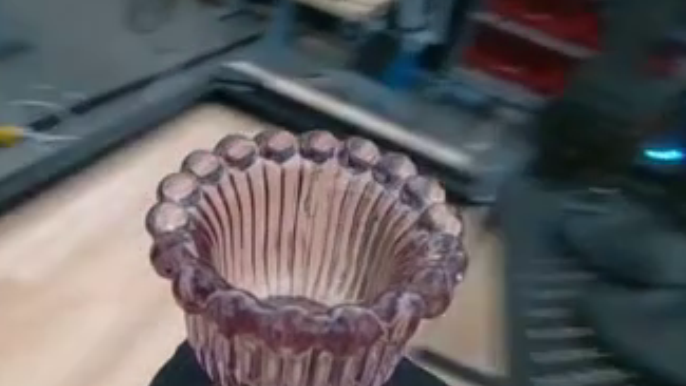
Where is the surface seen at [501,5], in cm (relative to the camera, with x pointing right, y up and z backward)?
(82.9, 100.3, -399.9)

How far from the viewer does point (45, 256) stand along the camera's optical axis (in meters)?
0.41

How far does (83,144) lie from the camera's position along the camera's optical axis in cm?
53.3

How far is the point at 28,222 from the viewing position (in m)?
0.43

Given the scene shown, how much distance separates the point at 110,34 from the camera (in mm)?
3578

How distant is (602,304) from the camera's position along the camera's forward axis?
0.29 meters

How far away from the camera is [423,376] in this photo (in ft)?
0.30

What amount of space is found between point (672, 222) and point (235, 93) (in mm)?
512

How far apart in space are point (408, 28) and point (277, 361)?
3522 millimetres

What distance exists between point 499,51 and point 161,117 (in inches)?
143.64

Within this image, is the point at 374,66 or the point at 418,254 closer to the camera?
the point at 418,254

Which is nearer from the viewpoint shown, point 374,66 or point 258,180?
point 258,180

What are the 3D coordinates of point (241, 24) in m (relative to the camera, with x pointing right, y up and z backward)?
(-0.586, 0.951, -3.943)

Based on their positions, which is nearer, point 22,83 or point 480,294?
point 480,294

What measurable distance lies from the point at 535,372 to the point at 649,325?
0.234ft

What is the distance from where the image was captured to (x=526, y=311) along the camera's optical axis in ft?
0.92

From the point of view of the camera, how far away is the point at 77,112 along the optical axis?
2648mm
